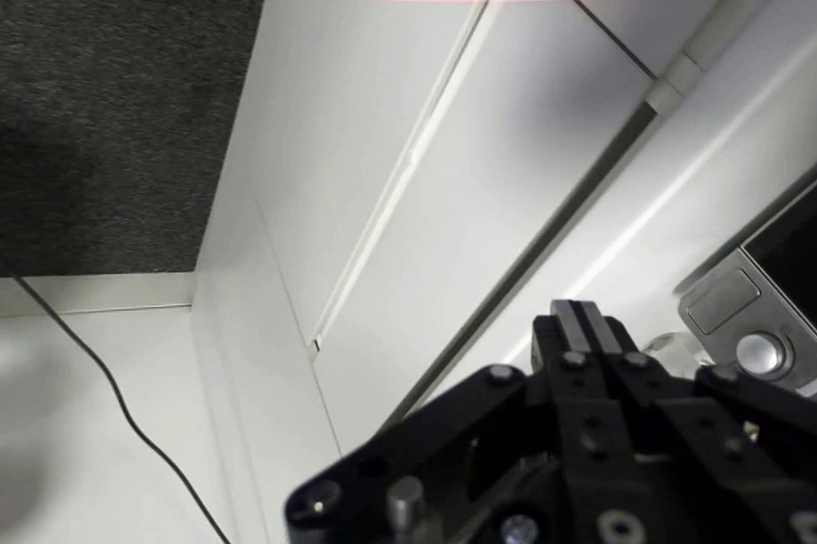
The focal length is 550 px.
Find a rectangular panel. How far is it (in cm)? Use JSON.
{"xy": [725, 301], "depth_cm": 45.3}
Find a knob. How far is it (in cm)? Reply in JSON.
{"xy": [759, 354], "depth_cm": 43.1}
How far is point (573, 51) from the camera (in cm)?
42.4
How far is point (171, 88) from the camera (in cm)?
130.8
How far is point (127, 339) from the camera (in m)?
1.46
